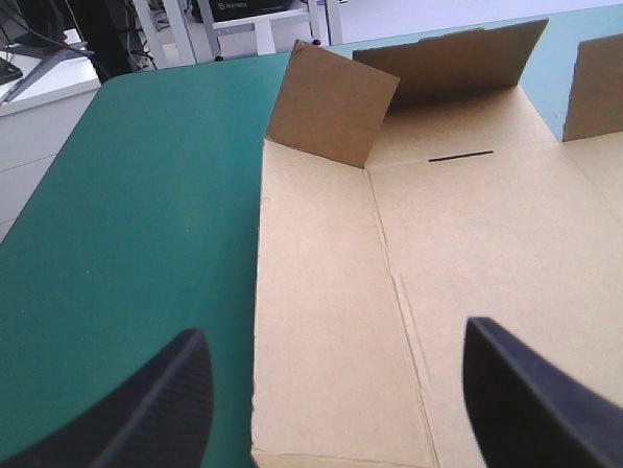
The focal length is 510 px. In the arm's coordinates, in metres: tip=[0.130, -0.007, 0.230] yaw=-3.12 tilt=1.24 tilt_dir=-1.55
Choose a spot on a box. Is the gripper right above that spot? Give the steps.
Box: pixel (492, 239)
Going straight down, the gripper lands: below the picture
Offset right in the picture ≈ 0.119 m
Offset up in the picture ≈ 0.214 m
Picture right, in the arm's axes = (cos(yaw), sin(yaw)) = (cos(-3.12), sin(-3.12)) = (-1.000, -0.022)
Picture up, in the arm's axes = (-sin(yaw), cos(yaw)) = (0.022, -1.000)
Move = offset right × picture right + offset up × picture up = 0.119 × (-1.000, -0.022) + 0.214 × (0.022, -1.000) = (-0.114, -0.217) m
Target = tip + move = (0.130, -0.007) + (-0.114, -0.217) = (0.016, -0.224) m
Length of the move = √((-0.114)² + (-0.217)²) = 0.245 m
Lined up (within 0.02 m)? 0.245 ≥ 0.02, so no
